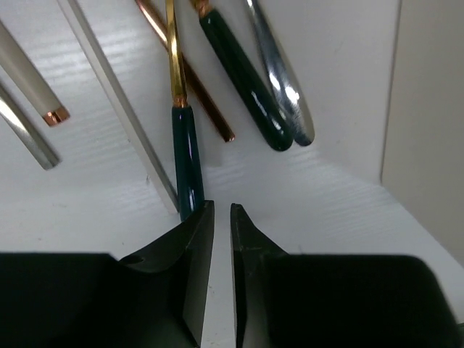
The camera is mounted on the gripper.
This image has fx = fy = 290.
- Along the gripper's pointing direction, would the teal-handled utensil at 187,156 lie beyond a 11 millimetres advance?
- yes
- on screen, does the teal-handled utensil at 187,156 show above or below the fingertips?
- above
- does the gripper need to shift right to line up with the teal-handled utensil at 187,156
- no
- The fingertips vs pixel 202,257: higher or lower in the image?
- higher
